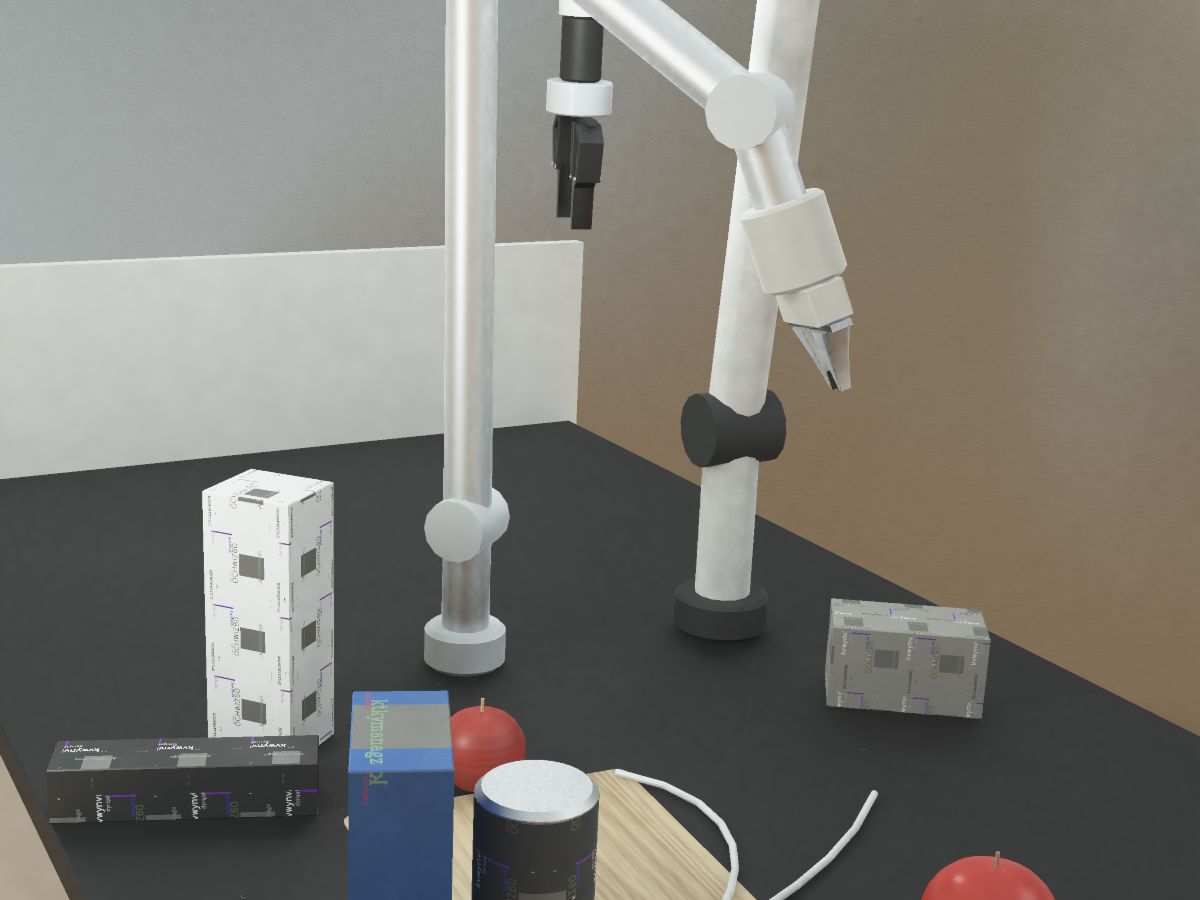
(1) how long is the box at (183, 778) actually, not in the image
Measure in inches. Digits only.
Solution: 7.1
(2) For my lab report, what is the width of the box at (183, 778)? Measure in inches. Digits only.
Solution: 2.2
